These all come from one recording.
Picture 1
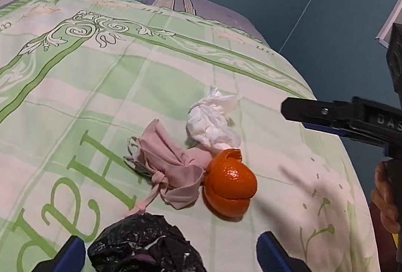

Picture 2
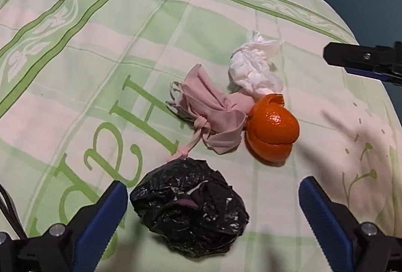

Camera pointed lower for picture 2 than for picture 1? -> yes
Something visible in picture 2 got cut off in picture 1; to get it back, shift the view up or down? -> down
